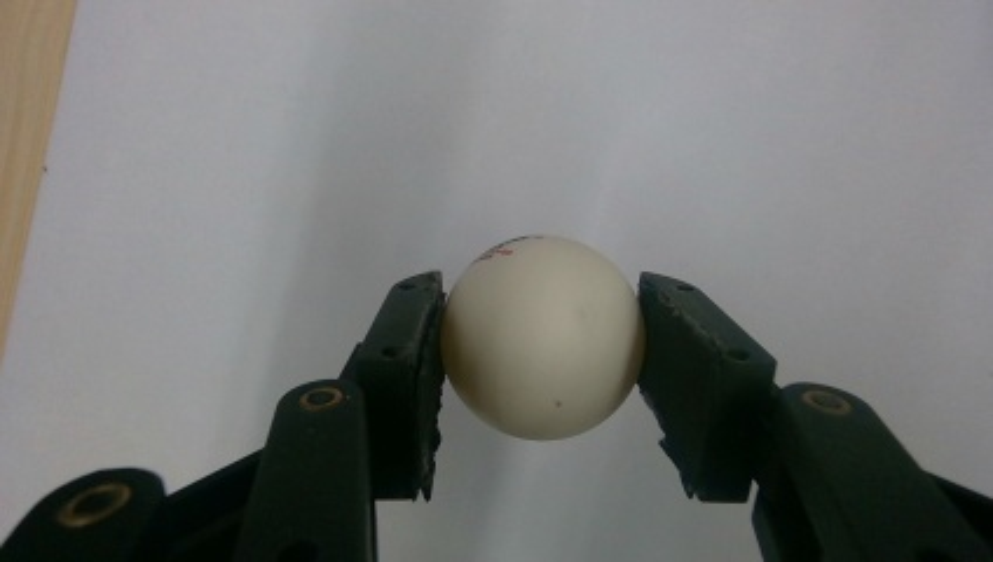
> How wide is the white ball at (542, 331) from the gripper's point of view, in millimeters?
35 mm.
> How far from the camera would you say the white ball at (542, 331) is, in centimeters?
7.9 cm.
